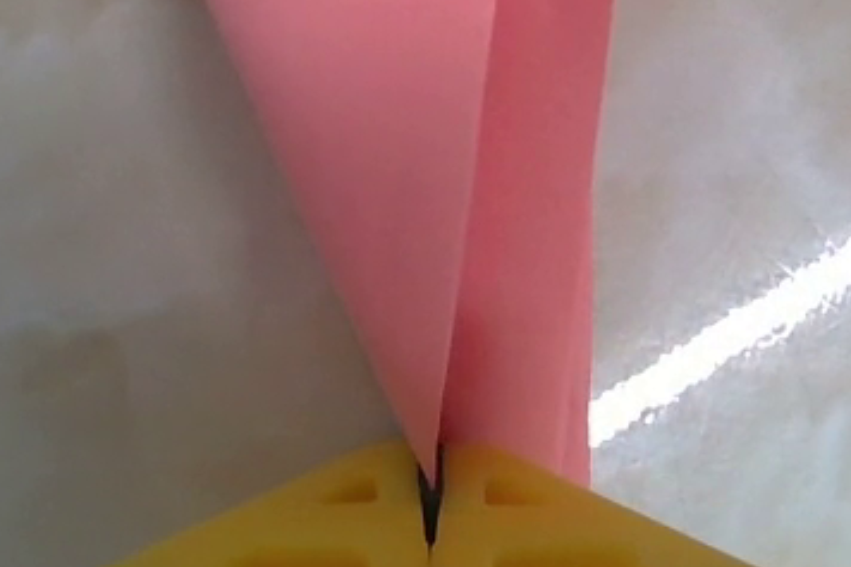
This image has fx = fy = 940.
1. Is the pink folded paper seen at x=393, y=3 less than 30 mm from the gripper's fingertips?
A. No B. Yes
A
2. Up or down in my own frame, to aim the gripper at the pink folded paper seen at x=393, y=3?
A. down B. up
B
